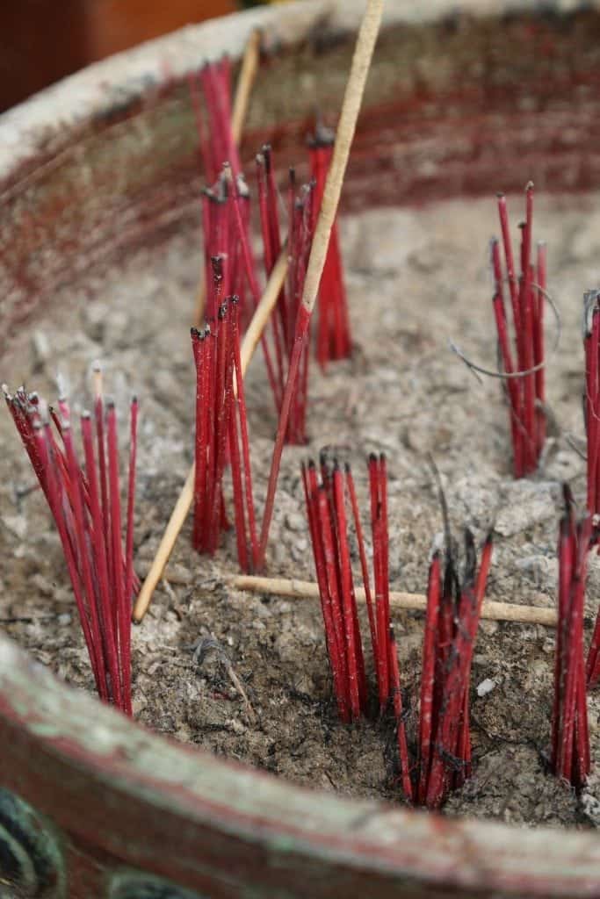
In this image, the depth of the bamboo stick at (190, 480) is roughly 61 centimetres.
From the lens, the broken stick fragment at (395, 599) is about 58 centimetres away.
The depth at point (257, 552) is 61 centimetres.
Point (90, 128) has a depth from the camera of 69 centimetres.
The distance from the camera to point (185, 237) is 77 centimetres.
